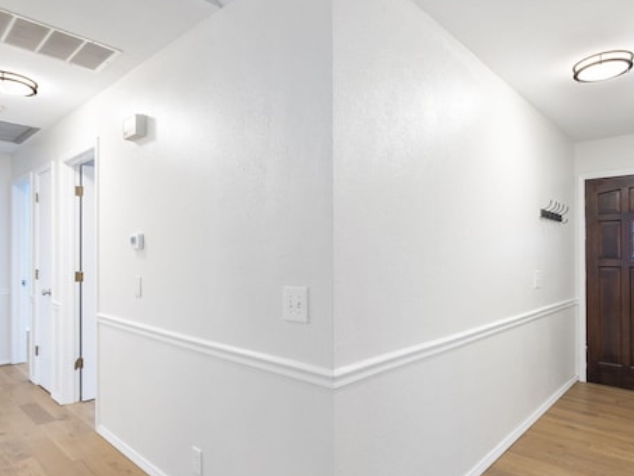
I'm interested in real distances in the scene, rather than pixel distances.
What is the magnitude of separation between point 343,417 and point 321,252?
62 cm

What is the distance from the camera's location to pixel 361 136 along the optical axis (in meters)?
1.74

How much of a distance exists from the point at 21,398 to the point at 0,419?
0.53 m

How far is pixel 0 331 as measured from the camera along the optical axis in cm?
527

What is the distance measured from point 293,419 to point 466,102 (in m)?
1.93

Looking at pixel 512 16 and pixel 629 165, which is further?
pixel 629 165

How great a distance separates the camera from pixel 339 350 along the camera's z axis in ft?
5.25

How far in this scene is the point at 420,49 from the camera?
2.12m

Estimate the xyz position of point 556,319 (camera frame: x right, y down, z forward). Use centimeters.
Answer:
(211, 72, 375)

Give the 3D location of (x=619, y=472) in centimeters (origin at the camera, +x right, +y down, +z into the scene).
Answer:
(179, 138, 246)

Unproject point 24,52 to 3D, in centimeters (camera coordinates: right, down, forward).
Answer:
(-167, -106, 264)

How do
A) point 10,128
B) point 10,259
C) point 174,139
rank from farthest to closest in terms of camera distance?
1. point 10,259
2. point 10,128
3. point 174,139

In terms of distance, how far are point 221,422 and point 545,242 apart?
2.90 meters

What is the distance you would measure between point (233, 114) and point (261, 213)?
515 mm

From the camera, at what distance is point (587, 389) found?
398 cm

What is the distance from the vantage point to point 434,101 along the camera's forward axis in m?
2.20

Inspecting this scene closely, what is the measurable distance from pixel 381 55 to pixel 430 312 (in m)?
1.19

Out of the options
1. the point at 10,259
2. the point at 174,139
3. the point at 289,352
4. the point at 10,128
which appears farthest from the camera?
the point at 10,259

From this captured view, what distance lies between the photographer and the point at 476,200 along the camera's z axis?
2.55 m

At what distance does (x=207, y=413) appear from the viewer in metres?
2.12

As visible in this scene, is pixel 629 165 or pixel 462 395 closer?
pixel 462 395

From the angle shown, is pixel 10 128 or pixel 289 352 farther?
pixel 10 128

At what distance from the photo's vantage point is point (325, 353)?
1.59m
